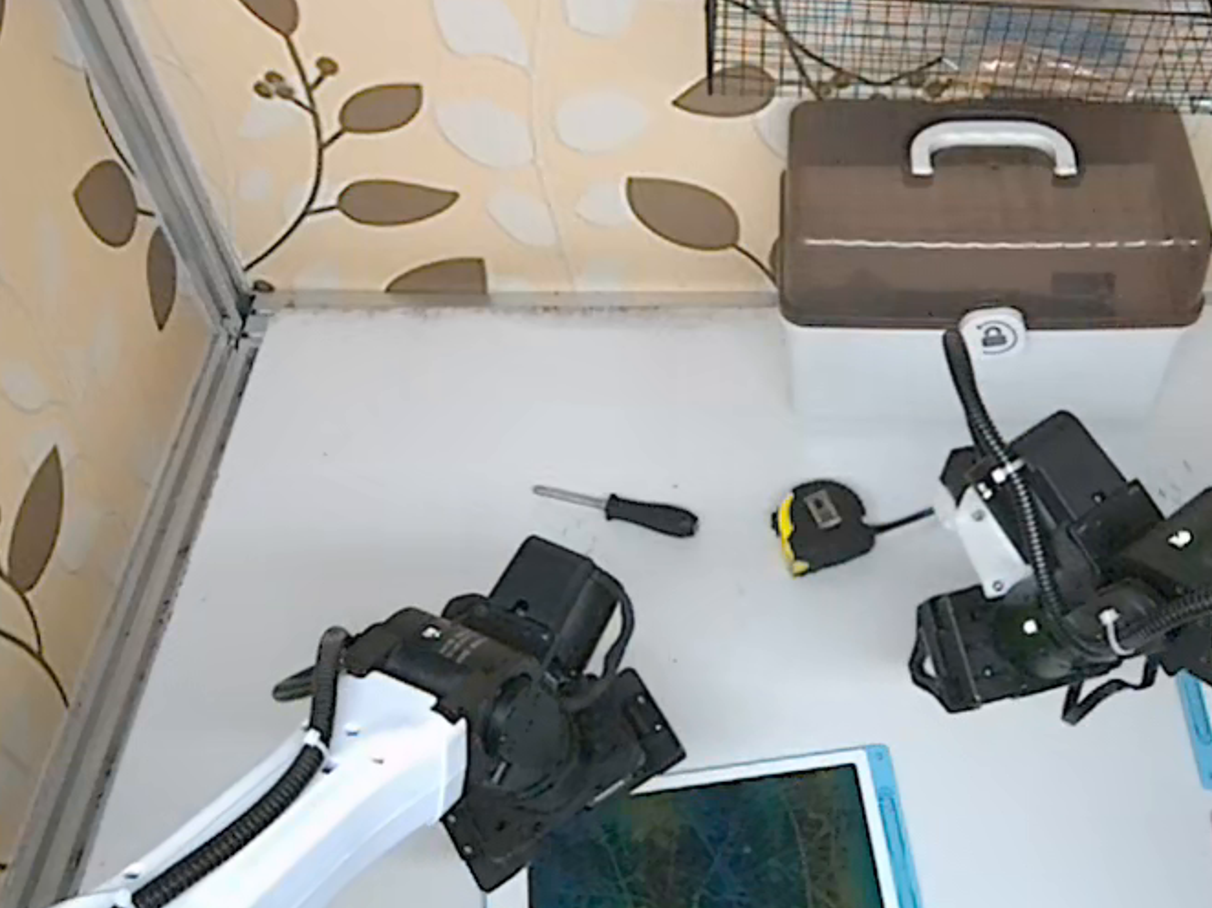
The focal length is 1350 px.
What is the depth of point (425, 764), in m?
0.56
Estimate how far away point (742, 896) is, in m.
0.89
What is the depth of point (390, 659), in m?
0.60
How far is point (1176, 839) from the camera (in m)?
0.91
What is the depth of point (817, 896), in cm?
88.7
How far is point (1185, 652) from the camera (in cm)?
60.5
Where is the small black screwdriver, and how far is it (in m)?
(621, 509), 1.073 m
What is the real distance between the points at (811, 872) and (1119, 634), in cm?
37.7
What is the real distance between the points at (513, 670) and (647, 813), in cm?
34.5
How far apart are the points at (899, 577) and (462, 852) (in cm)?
41.1
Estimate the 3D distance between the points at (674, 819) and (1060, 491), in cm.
41.1
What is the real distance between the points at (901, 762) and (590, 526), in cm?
31.2
